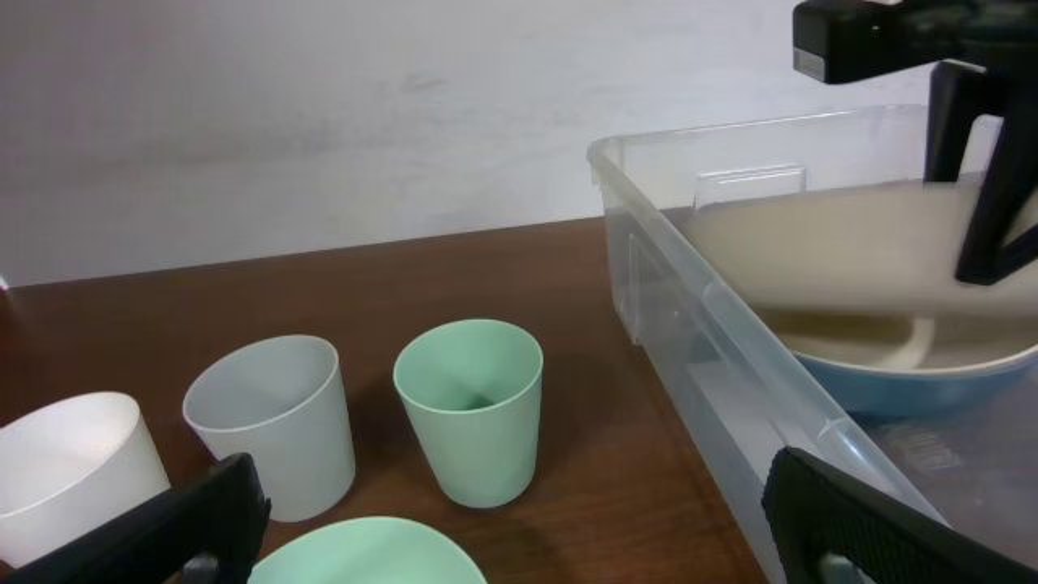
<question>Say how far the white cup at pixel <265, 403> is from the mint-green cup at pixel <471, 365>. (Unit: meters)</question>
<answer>0.124 meters</answer>
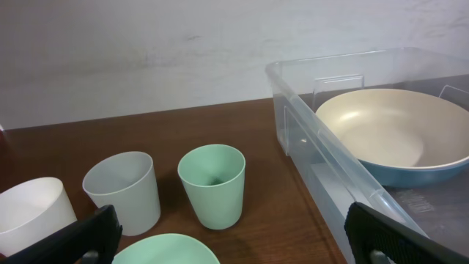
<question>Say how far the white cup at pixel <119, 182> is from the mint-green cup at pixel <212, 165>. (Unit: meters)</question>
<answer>0.124 meters</answer>
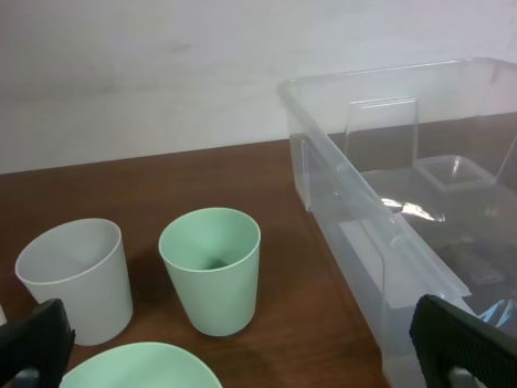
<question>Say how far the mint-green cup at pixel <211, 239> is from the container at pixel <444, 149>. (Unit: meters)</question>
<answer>0.333 meters</answer>
